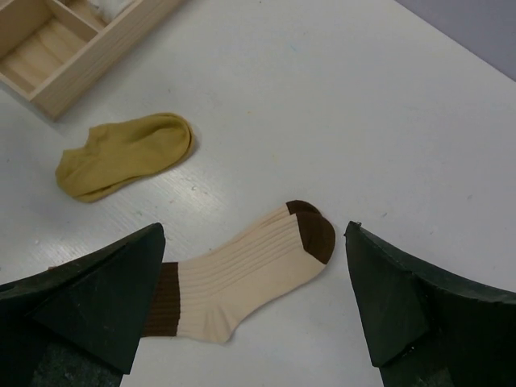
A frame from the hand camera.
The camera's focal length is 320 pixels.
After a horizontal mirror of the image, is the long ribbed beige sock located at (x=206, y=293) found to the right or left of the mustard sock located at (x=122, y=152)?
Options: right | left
left
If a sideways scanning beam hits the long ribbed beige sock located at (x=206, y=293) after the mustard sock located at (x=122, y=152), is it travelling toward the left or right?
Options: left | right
right
